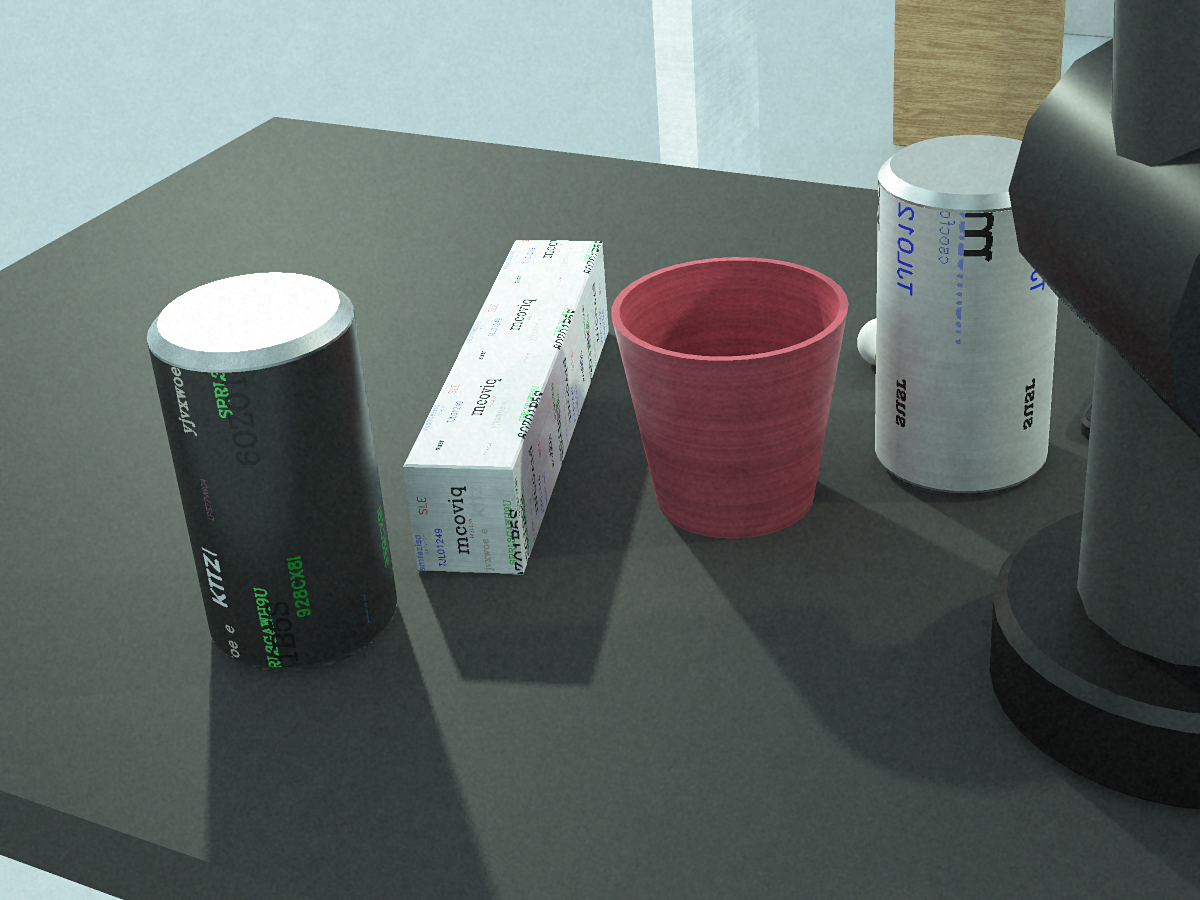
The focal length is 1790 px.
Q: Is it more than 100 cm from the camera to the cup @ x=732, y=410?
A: No.
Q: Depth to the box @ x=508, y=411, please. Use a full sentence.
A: Seen from the camera, the box @ x=508, y=411 lies at a depth of 66.2 cm.
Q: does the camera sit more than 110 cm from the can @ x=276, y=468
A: No.
